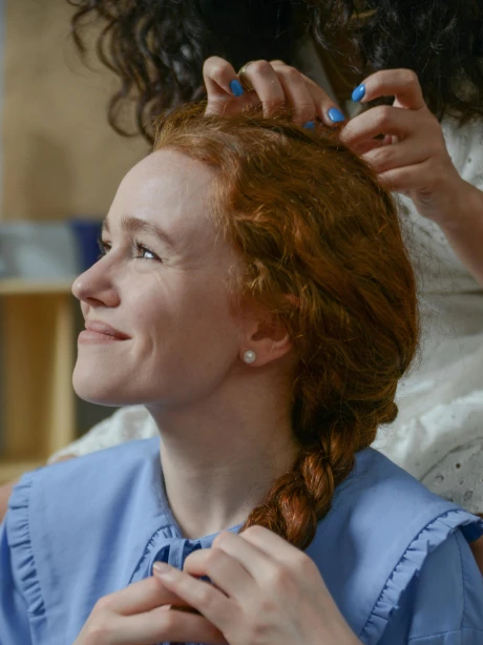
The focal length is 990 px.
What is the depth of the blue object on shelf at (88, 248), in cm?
279.9
